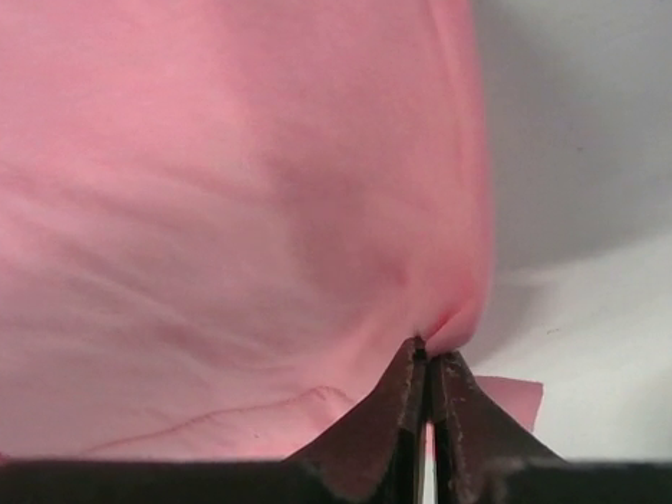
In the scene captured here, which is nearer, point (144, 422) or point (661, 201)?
point (661, 201)

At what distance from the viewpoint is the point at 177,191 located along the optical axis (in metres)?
0.14

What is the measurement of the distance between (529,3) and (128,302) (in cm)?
12.1

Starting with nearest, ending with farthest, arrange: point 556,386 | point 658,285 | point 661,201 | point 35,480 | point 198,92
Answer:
point 35,480 < point 198,92 < point 661,201 < point 658,285 < point 556,386

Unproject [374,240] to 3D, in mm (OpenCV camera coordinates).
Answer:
(10, -3, 153)

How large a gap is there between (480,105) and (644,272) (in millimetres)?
79

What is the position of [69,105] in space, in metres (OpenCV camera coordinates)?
(-0.051, -0.028, 0.130)

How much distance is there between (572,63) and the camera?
120 millimetres

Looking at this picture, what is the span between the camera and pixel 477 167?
5.28 inches

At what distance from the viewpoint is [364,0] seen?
111 millimetres

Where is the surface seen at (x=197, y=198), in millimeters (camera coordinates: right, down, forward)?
(-30, -12, 145)

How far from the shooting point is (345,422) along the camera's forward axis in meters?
0.09

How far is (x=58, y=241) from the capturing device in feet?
0.51

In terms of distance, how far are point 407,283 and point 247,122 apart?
2.36 inches

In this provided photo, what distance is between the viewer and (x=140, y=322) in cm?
17.5

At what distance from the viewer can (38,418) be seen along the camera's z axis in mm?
208

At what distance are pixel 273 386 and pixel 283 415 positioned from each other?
0.69 inches

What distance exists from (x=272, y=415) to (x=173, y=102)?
0.12m

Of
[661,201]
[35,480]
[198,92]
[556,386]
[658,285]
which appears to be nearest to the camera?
[35,480]

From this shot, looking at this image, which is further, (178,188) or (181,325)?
(181,325)

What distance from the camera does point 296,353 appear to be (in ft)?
0.61

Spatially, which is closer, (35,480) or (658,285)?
(35,480)

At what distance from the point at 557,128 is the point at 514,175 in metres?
0.01
